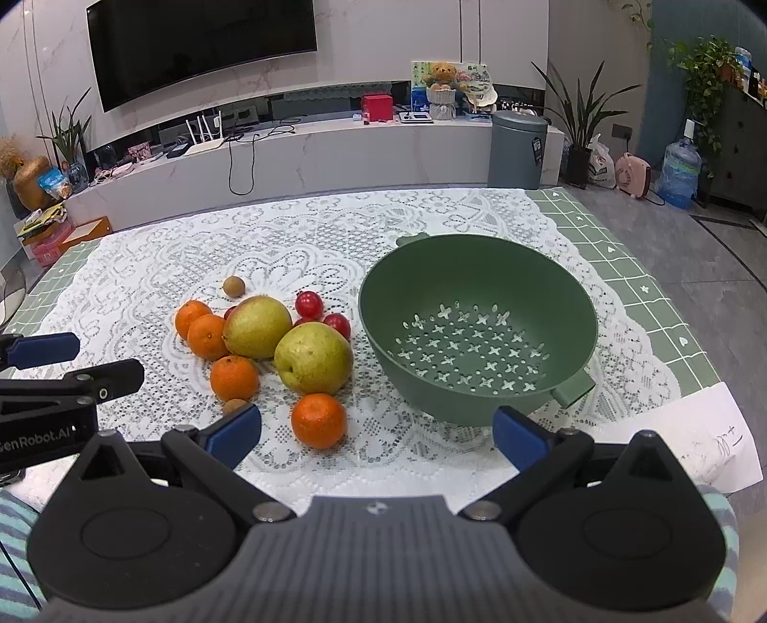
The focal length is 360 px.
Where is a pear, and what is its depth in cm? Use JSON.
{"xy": [257, 325], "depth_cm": 31.5}
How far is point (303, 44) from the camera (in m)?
1.26
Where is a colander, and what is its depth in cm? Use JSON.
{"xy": [472, 323], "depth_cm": 37.2}
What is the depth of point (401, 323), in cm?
35.4
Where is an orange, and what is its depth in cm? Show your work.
Location: (318, 418)
Opposite edges: (291, 421), (346, 421)
Size in pixels = 346 - 291 = 55 px
Real size ~ 4.3 cm
Depth = focal length * real size / size in pixels = 360 * 4.3 / 55 = 28.1 cm
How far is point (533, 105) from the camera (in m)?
1.59
